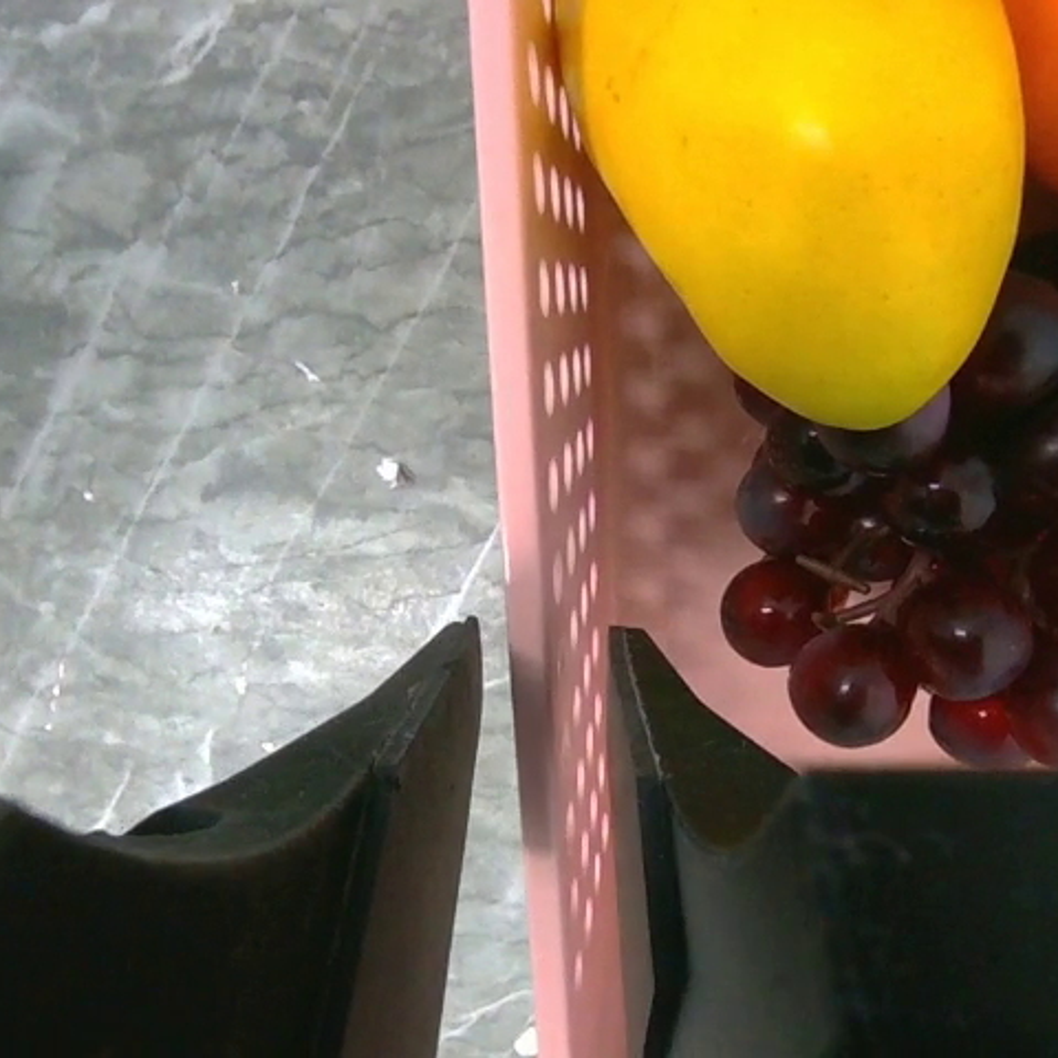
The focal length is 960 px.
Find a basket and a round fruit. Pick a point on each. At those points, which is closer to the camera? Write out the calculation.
Basket: at (624, 435), depth ≈ 21.5 cm
Round fruit: at (847, 684), depth ≈ 15.8 cm
Compare the depths: 15.8 < 21.5
Closer: round fruit
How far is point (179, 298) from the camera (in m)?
0.217
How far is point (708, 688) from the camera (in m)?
0.226
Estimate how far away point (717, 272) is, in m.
0.115
